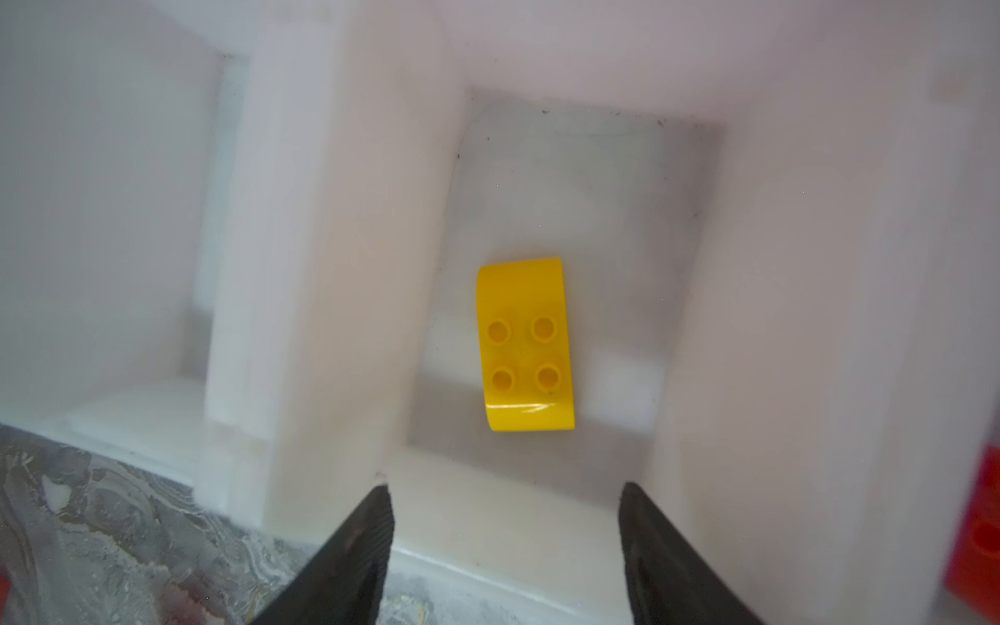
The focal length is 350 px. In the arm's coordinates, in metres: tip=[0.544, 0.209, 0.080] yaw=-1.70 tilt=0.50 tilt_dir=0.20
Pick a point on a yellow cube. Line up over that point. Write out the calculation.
Yellow cube: at (519, 289)
Where the gripper would land: (520, 435)
Gap right in the image ≈ 0.002 m
Gap up in the image ≈ 0.055 m
Image right, in the arm's axes = (cos(yaw), sin(yaw)) = (cos(-1.70), sin(-1.70)) = (-0.129, -0.992)
Image up, in the arm's axes = (-sin(yaw), cos(yaw)) = (0.992, -0.129)
Move = gap right × image right + gap up × image up = 0.002 × (-0.129, -0.992) + 0.055 × (0.992, -0.129) = (0.054, -0.009) m
New position = tip + move = (0.544, 0.209) + (0.054, -0.009) = (0.598, 0.200) m
Length of the move = √(0.054² + (-0.009)²) = 0.055 m
Lined up before moving (within 0.02 m)? 0.055 ≥ 0.02, so no
